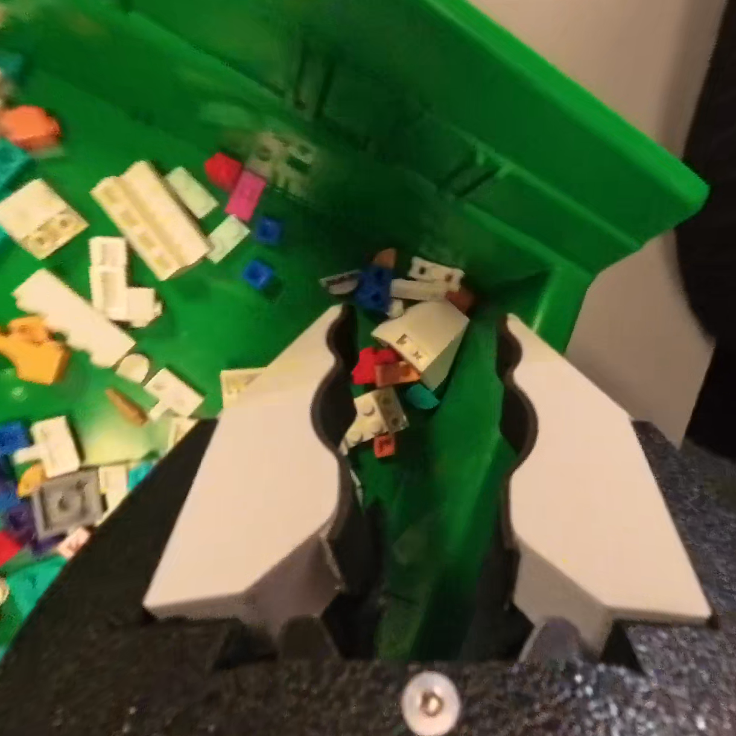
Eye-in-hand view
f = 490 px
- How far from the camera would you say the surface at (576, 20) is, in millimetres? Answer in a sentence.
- In this image, the depth of the surface at (576, 20) is roughly 206 millimetres.
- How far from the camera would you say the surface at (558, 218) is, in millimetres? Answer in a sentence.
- In this image, the depth of the surface at (558, 218) is roughly 128 millimetres.
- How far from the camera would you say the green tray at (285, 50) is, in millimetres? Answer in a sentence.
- In this image, the depth of the green tray at (285, 50) is roughly 111 millimetres.
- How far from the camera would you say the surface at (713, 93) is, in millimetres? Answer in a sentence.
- In this image, the depth of the surface at (713, 93) is roughly 186 millimetres.
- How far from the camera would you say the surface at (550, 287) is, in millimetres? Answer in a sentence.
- In this image, the depth of the surface at (550, 287) is roughly 150 millimetres.
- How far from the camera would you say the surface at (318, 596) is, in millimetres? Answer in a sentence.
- In this image, the depth of the surface at (318, 596) is roughly 73 millimetres.
